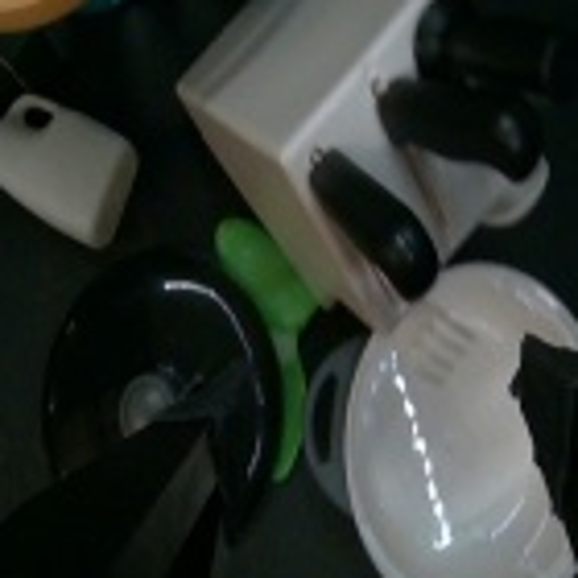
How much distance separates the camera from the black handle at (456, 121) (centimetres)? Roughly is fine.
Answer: 17 cm
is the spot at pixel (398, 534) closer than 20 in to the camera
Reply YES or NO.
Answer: YES
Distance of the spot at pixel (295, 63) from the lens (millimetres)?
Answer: 235 mm
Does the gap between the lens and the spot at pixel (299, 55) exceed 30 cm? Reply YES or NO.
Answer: NO
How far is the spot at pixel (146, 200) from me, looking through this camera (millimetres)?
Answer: 336 mm
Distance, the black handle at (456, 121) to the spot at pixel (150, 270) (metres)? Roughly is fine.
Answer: 0.19 m
